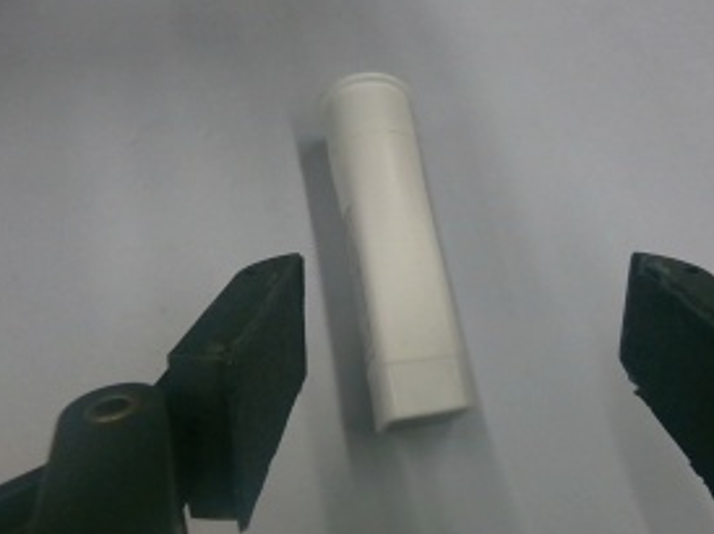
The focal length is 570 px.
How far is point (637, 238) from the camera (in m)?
0.17
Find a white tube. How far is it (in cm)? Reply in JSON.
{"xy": [420, 384], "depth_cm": 12.1}
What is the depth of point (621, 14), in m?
0.22
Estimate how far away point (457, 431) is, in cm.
13.8
